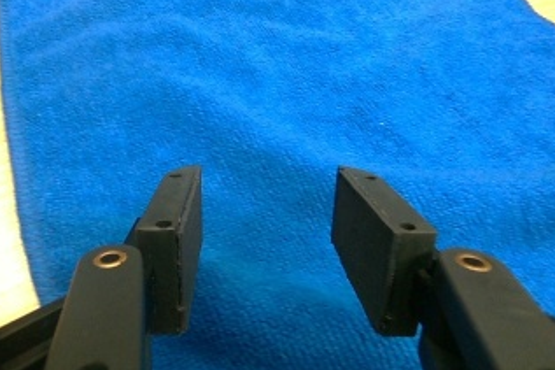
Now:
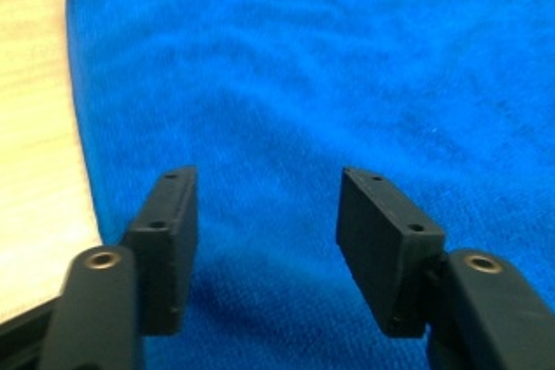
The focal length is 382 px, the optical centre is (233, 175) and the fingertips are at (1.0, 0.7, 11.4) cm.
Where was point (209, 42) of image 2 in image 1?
[152, 31]
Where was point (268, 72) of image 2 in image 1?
[214, 64]
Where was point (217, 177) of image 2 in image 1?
[155, 175]
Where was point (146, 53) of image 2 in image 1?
[83, 42]
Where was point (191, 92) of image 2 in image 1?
[130, 84]
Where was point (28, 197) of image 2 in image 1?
out of view
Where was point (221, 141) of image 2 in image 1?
[161, 136]
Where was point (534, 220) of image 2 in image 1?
[474, 214]
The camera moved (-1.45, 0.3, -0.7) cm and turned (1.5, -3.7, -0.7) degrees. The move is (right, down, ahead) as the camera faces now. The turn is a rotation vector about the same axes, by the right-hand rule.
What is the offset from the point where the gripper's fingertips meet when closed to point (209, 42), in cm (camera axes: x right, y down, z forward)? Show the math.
In image 1: (152, 31)
Lens distortion: small
Corrected for the turn = (152, 31) rotated by (-1.5, 3.7, 0.7) degrees = (180, 43)
Shift in x = 180 − 209 = -29 px
Pixels from centre = 180 − 233 = -53 px
Depth = (focal length × move right − pixels from centre × move ahead) ÷ shift = (382 × (-1.45) − (-53) × (-0.7)) ÷ (-29) = (-553.9 − 37.1) ÷ (-29) = -591 ÷ (-29) = 20.4 cm
Right of the camera = (x − centre x) × depth ÷ focal length = (209 − 233) × 20.4 ÷ 382 = -1.3 cm
Down from the camera = (y − centre y) × depth ÷ focal length = (42 − 175) × 20.4 ÷ 382 = -7.1 cm
Offset = (right, down, depth) − fingertips = (-1.3, -7.1, 20.4) − (1.0, 0.7, 11.4) = (-2.3, -7.8, 9.0) cm
Would closing now pinch that exact spot? no
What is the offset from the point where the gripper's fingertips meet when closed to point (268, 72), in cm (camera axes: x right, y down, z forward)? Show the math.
In image 1: (214, 64)
Lens distortion: small
Corrected for the turn = (214, 64) rotated by (-1.5, 3.7, 0.7) degrees = (240, 75)
Shift in x = 240 − 268 = -28 px
Pixels from centre = 240 − 233 = 7 px
Depth = (focal length × move right − pixels from centre × move ahead) ÷ shift = (382 × (-1.45) − 7 × (-0.7)) ÷ (-28) = (-553.9 − (-4.9)) ÷ (-28) = -549 ÷ (-28) = 19.6 cm
Right of the camera = (x − centre x) × depth ÷ focal length = (268 − 233) × 19.6 ÷ 382 = 1.8 cm
Down from the camera = (y − centre y) × depth ÷ focal length = (72 − 175) × 19.6 ÷ 382 = -5.3 cm
Offset = (right, down, depth) − fingertips = (1.8, -5.3, 19.6) − (1.0, 0.7, 11.4) = (0.8, -6.0, 8.2) cm
Would closing now pinch that exact spot? no
